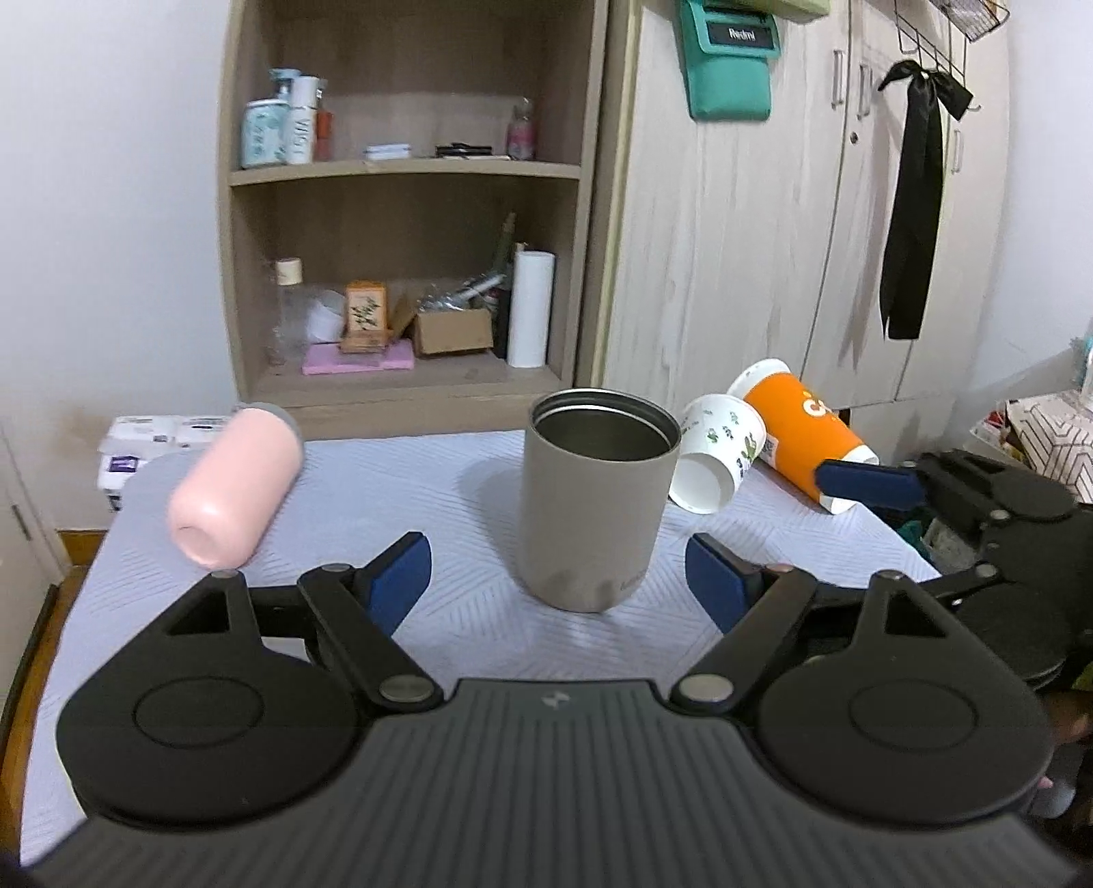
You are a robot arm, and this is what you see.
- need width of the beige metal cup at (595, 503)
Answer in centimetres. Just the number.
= 7.0
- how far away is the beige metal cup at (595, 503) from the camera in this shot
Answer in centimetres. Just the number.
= 22.2
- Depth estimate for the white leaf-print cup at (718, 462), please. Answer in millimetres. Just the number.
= 330
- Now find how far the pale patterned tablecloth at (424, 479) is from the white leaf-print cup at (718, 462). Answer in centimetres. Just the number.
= 20.8
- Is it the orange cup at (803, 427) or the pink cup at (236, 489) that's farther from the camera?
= orange cup
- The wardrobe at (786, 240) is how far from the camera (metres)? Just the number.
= 0.674
